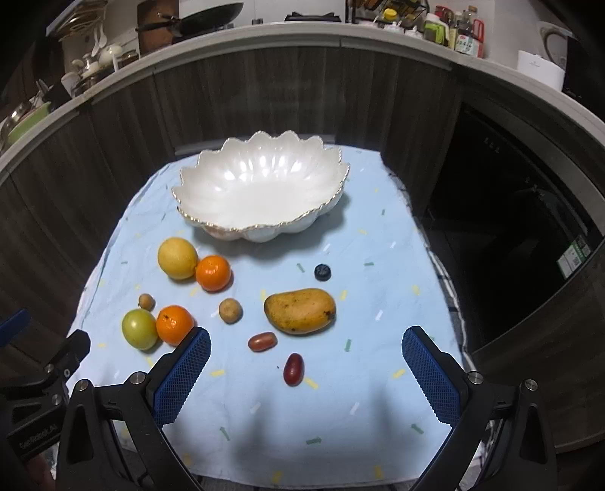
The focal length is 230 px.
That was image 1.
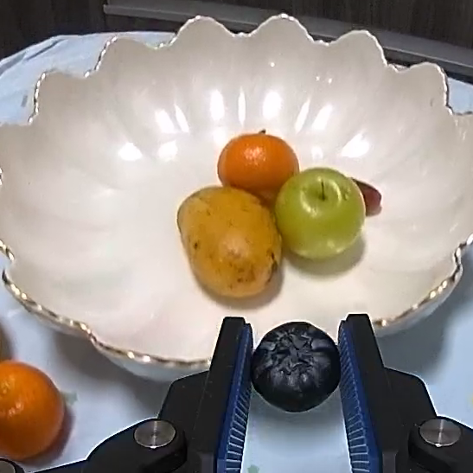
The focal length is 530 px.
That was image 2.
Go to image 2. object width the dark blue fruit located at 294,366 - 20 millimetres
